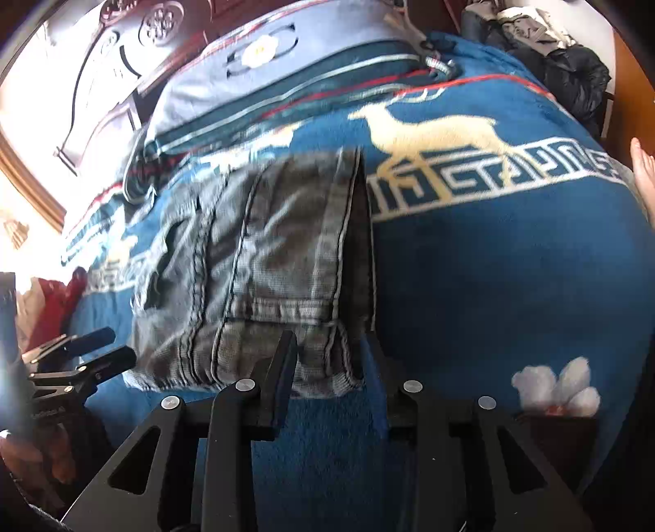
Prompt: Identify the one closer to the camera: the blanket at (491, 287) or the spot at pixel (158, 268).
Response: the blanket at (491, 287)

Prompt: Identify the one closer to the camera: the spot at pixel (362, 208) or the spot at pixel (305, 339).
Response: the spot at pixel (305, 339)

Prompt: Identify the one closer to the camera: the spot at pixel (238, 97) or the spot at pixel (297, 266).
Response: the spot at pixel (297, 266)

Prompt: Identify the one closer to the camera: the spot at pixel (204, 267) or the spot at pixel (174, 104).
Response: the spot at pixel (204, 267)

Prompt: In the actual world, the spot at pixel (158, 268) is how far from the blanket at (491, 287)?
Response: 243 mm

Prompt: distance from the spot at pixel (305, 339) to the spot at pixel (297, 266)?
Response: 40 mm

